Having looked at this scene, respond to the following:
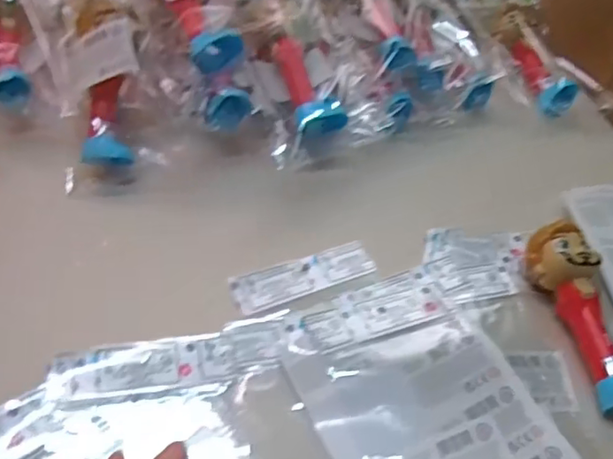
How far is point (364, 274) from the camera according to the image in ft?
1.327

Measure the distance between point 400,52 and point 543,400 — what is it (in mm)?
279

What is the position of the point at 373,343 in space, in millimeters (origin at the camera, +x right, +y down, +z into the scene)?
(41, 70, 360)

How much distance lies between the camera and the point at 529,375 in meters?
0.360

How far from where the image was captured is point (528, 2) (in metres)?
0.594

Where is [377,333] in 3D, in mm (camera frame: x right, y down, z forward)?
(44, 65, 365)

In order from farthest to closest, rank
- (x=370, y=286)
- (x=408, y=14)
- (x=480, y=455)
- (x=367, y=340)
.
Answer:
(x=408, y=14) > (x=370, y=286) > (x=367, y=340) > (x=480, y=455)

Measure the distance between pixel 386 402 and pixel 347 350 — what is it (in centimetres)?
3.8

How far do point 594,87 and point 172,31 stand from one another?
37.4 centimetres

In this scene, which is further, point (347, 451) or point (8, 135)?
point (8, 135)

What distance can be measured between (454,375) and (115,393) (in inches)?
7.74

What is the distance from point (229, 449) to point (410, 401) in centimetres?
10.7

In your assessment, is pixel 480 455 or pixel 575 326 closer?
pixel 480 455

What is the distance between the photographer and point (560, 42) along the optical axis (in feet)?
1.875

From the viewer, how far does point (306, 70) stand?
468 millimetres

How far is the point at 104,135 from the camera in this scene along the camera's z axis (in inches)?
16.56

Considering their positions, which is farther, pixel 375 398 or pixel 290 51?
pixel 290 51

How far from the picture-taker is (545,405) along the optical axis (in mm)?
350

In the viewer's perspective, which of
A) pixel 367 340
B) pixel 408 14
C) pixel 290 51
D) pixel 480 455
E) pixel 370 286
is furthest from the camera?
pixel 408 14

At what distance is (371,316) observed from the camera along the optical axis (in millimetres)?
375

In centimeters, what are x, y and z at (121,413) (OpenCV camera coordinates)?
(-10.1, 10.1, 32.3)

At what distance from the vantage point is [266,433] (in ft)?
1.079

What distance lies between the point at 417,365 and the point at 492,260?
112 millimetres
